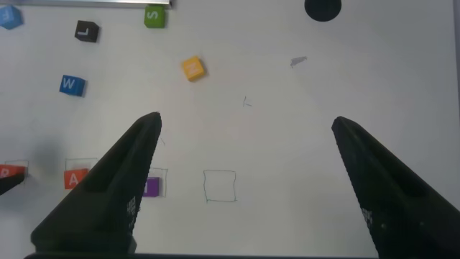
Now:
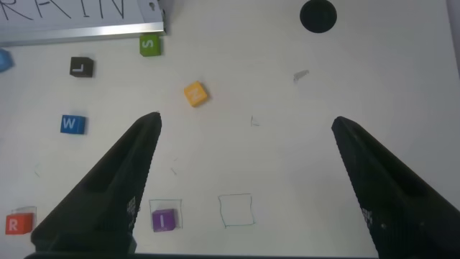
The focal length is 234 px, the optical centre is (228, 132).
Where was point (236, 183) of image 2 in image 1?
[222, 160]
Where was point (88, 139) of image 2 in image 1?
[86, 102]
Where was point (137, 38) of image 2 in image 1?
[143, 9]
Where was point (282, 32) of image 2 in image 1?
[285, 17]
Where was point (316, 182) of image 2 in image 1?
[301, 167]
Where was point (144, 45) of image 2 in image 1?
[149, 16]
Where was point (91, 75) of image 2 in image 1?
[95, 41]
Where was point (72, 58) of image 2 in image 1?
[79, 22]
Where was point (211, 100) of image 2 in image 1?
[208, 76]
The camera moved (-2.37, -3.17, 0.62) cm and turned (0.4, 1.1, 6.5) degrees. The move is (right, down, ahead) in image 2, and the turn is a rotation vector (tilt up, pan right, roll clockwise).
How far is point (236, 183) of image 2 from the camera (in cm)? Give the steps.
In image 1: (222, 160)
Lens distortion: small
Without the rotation = (222, 160) rotated by (-0.4, -1.1, -6.5) degrees = (221, 162)
Shift in y = 162 − 183 = -21 px
Pixels from centre = 162 − 132 = 30 px
Depth = (focal length × move down − pixels from centre × move ahead) ÷ shift = (234 × (-3.17) − 30 × 0.62) ÷ (-21) = (-741.78 − 18.6) ÷ (-21) = -760.38 ÷ (-21) = 36.2 cm
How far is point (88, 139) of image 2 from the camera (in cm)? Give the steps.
In image 1: (86, 102)
Lens distortion: small
Without the rotation = (86, 102) rotated by (-0.4, -1.1, -6.5) degrees = (77, 120)
Shift in y = 120 − 139 = -19 px
Pixels from centre = 120 − 132 = -12 px
Depth = (focal length × move down − pixels from centre × move ahead) ÷ shift = (234 × (-3.17) − (-12) × 0.62) ÷ (-19) = (-741.78 − (-7.44)) ÷ (-19) = -734.34 ÷ (-19) = 38.6 cm
